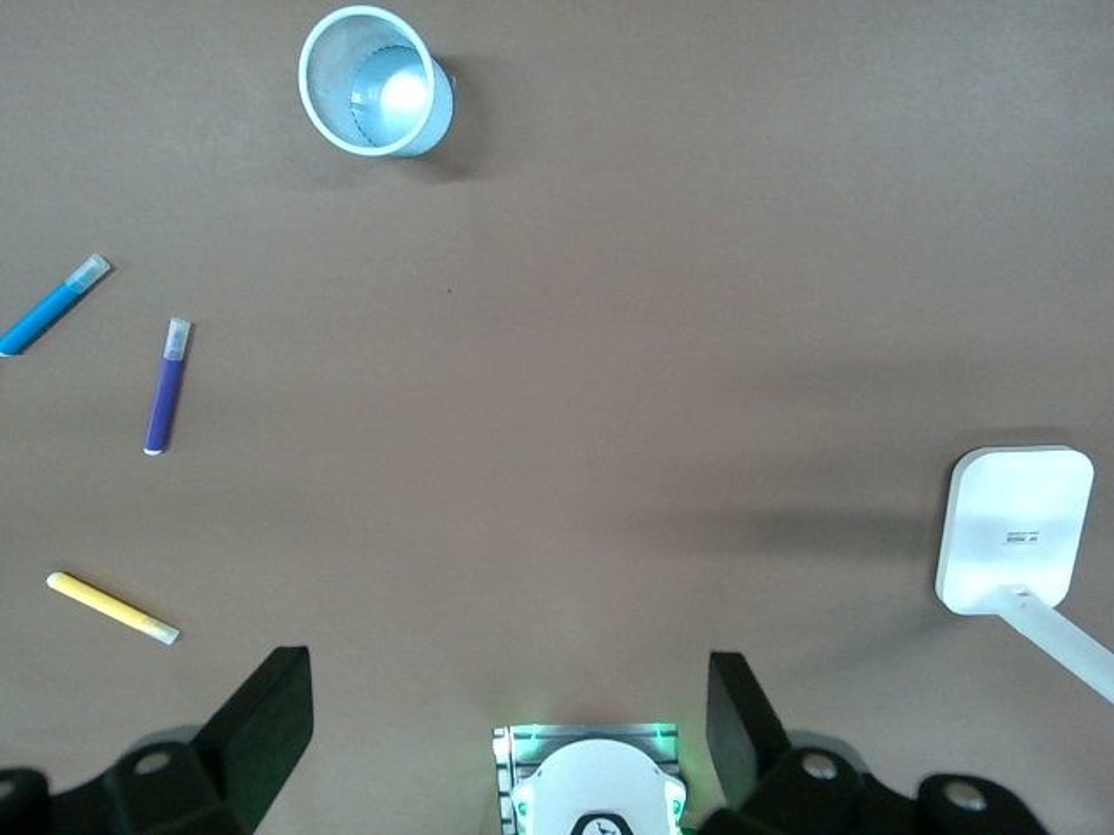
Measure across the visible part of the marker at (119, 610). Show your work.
Actual size ≈ 13.5 cm
Opposite edges: (49, 575), (175, 638)
Apparent size = √((175 - 49)² + (638 - 575)²) = 141 px
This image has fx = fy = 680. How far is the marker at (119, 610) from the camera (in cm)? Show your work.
Depth = focal length · actual size / apparent size = 680 · 13.5 / 141 = 65.1 cm
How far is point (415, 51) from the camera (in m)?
0.516
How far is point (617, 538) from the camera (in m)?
0.648
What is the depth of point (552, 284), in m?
0.575
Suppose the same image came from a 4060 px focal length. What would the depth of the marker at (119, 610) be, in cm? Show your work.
Depth = focal length · actual size / apparent size = 4060 · 13.5 / 141 = 388.7 cm
